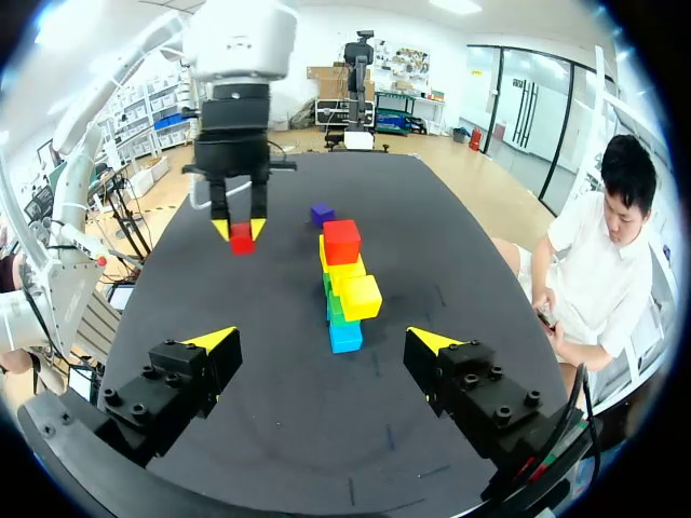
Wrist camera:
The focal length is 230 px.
the yellow cube at <361, 297> broader than 0.6 in
yes
Test: the red cube at <341, 236> width greater than 2 in?
no
Which of the two, the red cube at <341, 236> or the purple cube at <322, 213>, is further from the camera?
Between the red cube at <341, 236> and the purple cube at <322, 213>, the one lying at greater depth is the purple cube.
Let me know the depth of the yellow cube at <361, 297>.
The yellow cube at <361, 297> is at a depth of 7.6 in.
